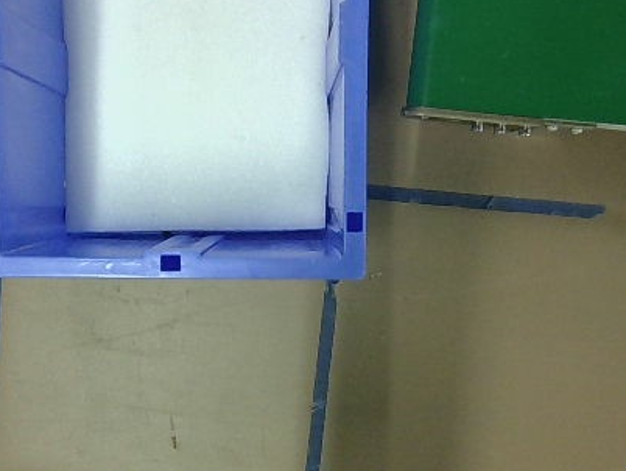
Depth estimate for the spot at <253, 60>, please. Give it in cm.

Approx. 46.7 centimeters.

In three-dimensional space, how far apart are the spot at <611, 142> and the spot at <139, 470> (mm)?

Approx. 406 millimeters.

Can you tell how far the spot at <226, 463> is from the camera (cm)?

Approx. 51.9 centimeters.

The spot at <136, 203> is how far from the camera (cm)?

Approx. 47.0 centimeters.

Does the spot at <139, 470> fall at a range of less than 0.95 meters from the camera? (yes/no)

Yes.

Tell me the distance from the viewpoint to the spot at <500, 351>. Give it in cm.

Approx. 51.7 centimeters.

